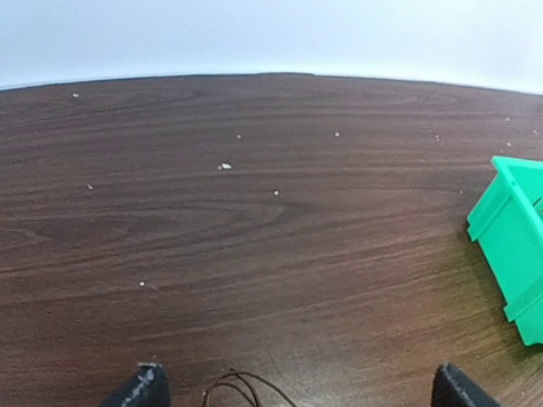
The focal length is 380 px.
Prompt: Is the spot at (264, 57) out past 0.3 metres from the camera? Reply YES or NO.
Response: YES

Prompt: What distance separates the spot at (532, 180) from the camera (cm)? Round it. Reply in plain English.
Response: The range from the camera to the spot at (532, 180) is 32 centimetres.

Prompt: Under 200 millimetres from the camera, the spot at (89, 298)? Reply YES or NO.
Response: NO

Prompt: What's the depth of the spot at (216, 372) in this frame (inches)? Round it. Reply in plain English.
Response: The spot at (216, 372) is at a depth of 9 inches.

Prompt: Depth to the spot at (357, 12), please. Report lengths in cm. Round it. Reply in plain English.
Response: Looking through the camera, the spot at (357, 12) is about 48 centimetres away.

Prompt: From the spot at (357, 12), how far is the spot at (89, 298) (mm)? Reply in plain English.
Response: The vector from the spot at (357, 12) to the spot at (89, 298) has a length of 480 millimetres.

